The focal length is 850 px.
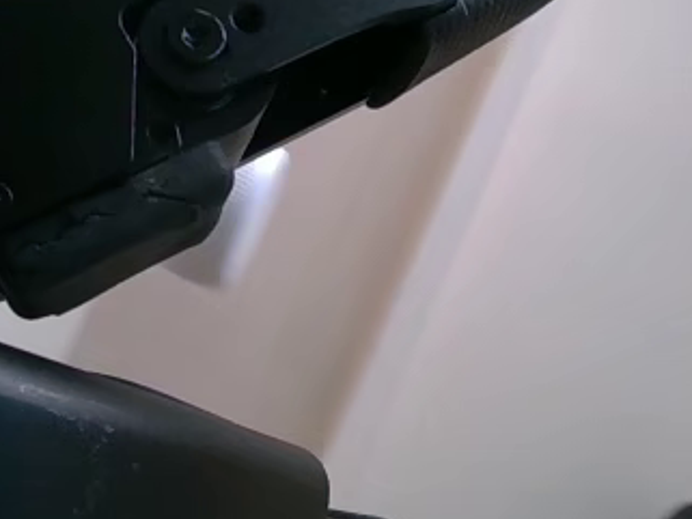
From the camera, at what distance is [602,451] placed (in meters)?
0.819

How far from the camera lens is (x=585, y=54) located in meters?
0.809

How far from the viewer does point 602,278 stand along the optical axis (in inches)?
32.09

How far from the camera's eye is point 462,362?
807 mm

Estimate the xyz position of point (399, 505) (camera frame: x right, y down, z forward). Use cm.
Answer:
(4.9, 22.9, 80.3)

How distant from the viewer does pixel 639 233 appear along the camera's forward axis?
81.6 centimetres

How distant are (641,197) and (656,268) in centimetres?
6.8

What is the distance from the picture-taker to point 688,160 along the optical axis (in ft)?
2.676

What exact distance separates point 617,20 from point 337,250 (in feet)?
1.118

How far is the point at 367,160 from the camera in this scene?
773 millimetres

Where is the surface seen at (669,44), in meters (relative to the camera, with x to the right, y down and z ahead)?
(0.300, -0.202, 0.812)

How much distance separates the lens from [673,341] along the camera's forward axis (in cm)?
81.9

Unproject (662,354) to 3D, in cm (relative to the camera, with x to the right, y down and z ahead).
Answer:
(29.4, 8.8, 81.9)

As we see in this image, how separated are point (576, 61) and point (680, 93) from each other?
0.101 m

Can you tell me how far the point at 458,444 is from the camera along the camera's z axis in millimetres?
807
